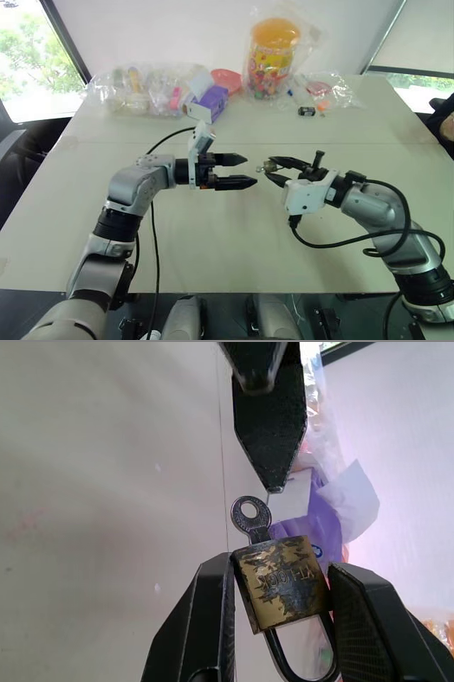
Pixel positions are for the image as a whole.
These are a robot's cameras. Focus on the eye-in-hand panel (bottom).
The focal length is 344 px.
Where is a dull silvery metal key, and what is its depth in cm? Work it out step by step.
Position in the image: (252, 516)
Edge pixels: (231, 520), (271, 520)
Span in pixels = 271 - 231 = 40 px
True span ≈ 1.3 cm
Distance from the camera = focal length · true span / span in pixels = 344 · 1.3 / 40 = 11.2 cm
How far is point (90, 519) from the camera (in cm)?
17.2
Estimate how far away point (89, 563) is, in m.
0.165
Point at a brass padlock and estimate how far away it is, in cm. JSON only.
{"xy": [282, 582], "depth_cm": 9.6}
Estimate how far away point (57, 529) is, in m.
0.154
